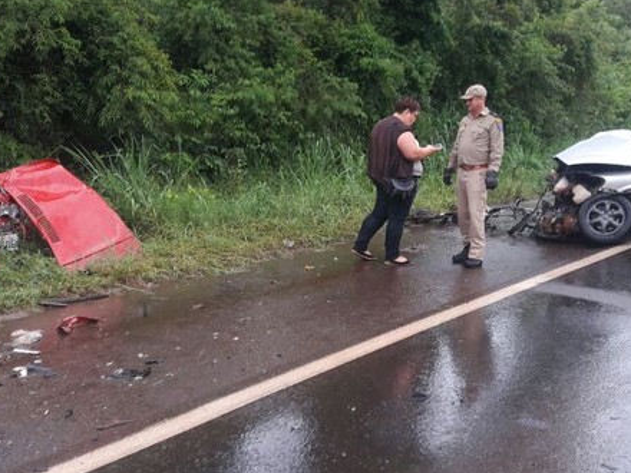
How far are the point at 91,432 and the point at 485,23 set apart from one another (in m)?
13.6

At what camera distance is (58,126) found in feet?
33.7

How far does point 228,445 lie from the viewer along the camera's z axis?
419 cm

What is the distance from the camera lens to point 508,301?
22.8 feet

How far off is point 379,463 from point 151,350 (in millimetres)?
2225

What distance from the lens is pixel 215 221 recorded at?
9.31 meters

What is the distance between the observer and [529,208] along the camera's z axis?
11.6 metres

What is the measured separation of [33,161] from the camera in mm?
9577

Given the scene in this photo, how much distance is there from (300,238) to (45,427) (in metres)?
5.14

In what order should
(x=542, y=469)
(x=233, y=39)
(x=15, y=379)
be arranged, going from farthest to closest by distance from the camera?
1. (x=233, y=39)
2. (x=15, y=379)
3. (x=542, y=469)

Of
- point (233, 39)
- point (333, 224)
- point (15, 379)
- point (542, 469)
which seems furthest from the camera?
point (233, 39)

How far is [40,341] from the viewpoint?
5.80 meters

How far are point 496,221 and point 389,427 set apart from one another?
666cm

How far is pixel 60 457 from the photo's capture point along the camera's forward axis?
4055mm

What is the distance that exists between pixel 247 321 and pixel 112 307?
1.18m

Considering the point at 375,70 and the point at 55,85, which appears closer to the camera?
the point at 55,85

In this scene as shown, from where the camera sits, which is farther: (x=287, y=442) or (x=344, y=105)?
(x=344, y=105)

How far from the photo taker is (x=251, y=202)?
32.7 feet

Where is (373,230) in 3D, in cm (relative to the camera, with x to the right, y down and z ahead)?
(61, -7, 849)

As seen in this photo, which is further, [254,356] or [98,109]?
[98,109]

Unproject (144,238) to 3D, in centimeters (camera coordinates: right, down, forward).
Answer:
(-183, 2, 874)

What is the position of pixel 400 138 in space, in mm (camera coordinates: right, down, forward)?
(847, -974, 8061)

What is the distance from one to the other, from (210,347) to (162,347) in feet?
1.07
